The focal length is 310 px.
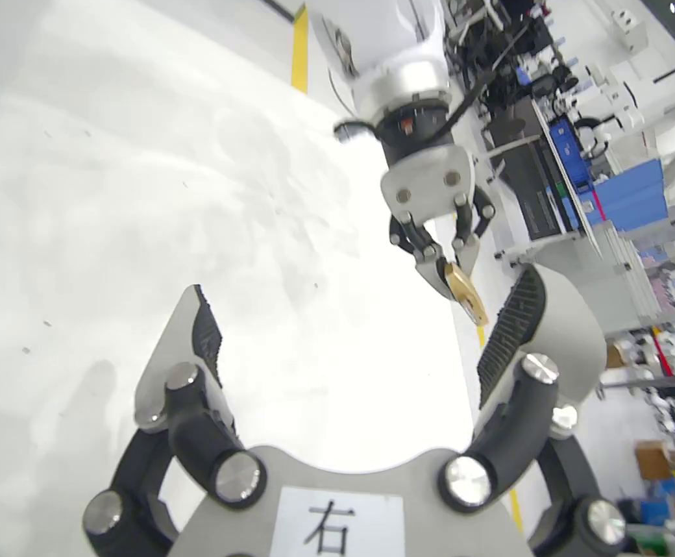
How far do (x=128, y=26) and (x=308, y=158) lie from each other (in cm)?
24.9

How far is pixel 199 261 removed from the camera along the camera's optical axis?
0.953 ft

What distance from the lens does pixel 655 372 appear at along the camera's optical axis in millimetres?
3610

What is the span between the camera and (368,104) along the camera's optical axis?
0.799ft

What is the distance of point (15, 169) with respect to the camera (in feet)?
0.72

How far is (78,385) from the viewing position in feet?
0.69

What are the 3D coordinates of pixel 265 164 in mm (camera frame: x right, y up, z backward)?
(-85, 142, -376)

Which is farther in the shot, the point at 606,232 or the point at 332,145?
the point at 606,232

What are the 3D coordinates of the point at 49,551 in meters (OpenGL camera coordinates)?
(-0.175, -0.167, -0.172)

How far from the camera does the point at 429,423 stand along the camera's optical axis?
0.42m

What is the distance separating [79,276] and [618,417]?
5549 millimetres

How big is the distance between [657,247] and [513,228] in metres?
1.23

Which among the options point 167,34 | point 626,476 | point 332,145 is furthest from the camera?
point 626,476

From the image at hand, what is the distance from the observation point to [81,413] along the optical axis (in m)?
0.21

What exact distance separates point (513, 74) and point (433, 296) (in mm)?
5197

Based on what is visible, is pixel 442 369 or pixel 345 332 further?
pixel 442 369

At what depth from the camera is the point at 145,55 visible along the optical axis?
12.44 inches

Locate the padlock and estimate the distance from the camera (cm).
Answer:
(467, 295), 23.8 cm
